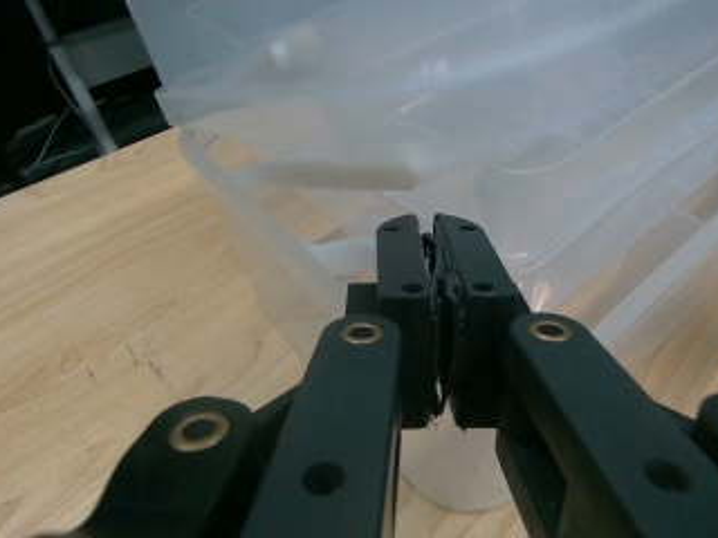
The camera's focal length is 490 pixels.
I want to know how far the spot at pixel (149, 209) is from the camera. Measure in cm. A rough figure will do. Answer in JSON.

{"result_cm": 35}

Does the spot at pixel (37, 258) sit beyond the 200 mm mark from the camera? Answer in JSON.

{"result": true}

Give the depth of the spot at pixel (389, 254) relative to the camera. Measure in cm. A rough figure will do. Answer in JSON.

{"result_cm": 10}

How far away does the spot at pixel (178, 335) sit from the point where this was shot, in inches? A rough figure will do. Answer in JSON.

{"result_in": 10}

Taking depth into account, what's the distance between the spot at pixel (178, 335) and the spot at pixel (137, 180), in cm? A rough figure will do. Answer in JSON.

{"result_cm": 16}

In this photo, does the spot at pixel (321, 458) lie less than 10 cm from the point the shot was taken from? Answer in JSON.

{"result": true}

